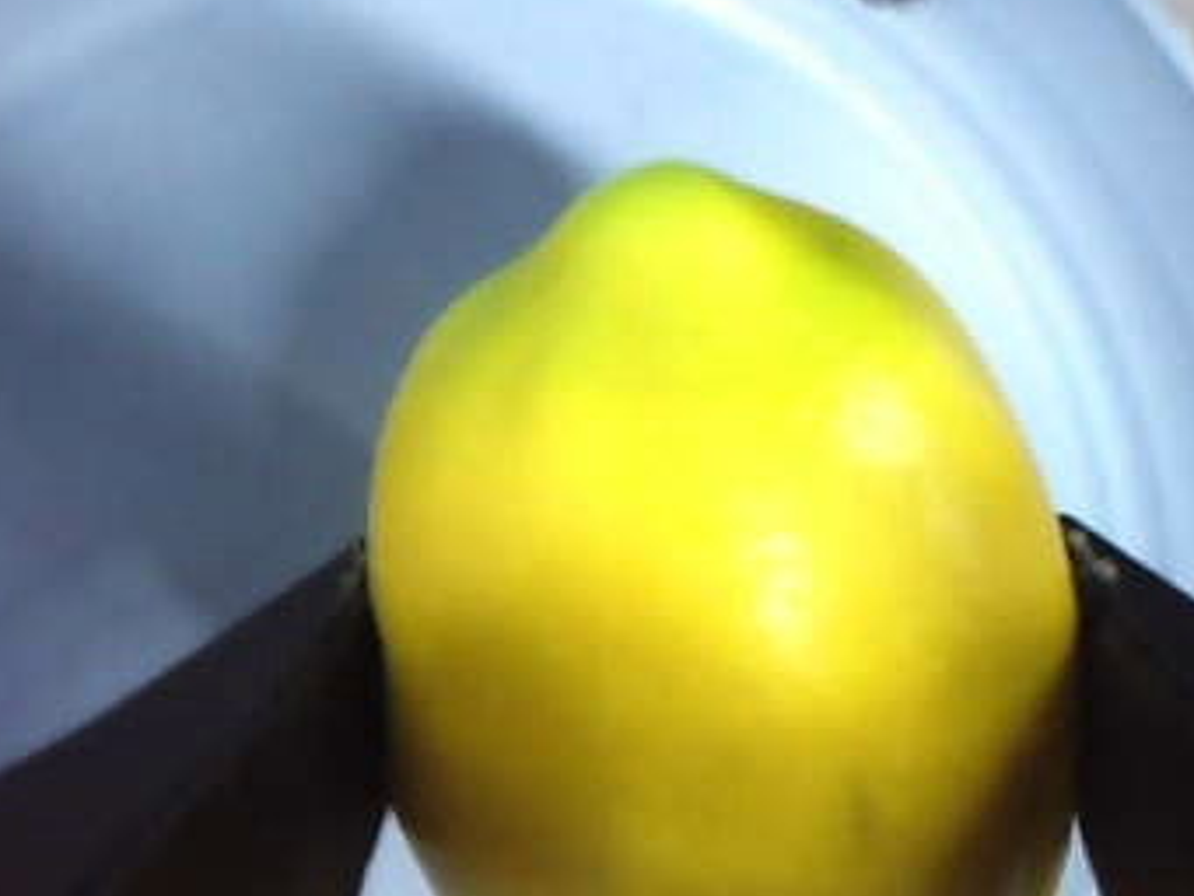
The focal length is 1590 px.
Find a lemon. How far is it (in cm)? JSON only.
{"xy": [726, 582], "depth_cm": 10.1}
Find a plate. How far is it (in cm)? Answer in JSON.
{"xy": [82, 68], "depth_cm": 18.2}
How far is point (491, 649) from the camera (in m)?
0.106
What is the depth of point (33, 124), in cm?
18.1
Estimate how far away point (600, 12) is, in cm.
20.5
